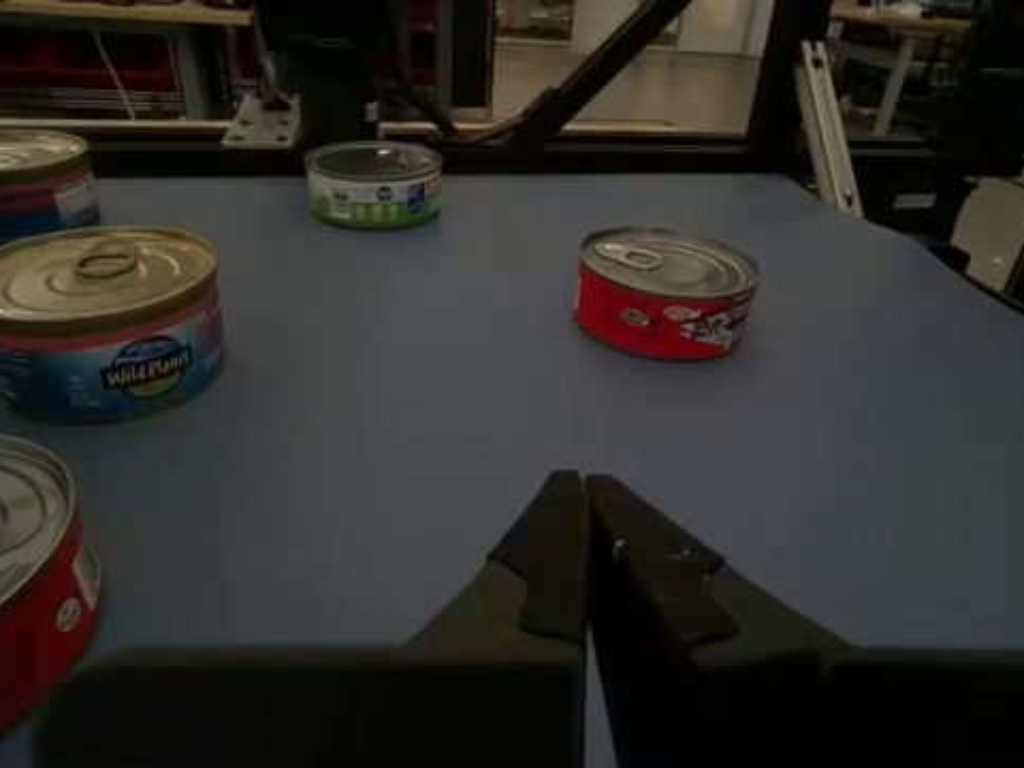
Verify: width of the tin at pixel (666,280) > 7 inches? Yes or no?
No
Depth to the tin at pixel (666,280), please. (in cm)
30.3 centimetres
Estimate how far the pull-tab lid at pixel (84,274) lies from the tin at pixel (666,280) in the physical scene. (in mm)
229 millimetres
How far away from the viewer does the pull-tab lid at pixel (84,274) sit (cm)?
25.2 centimetres
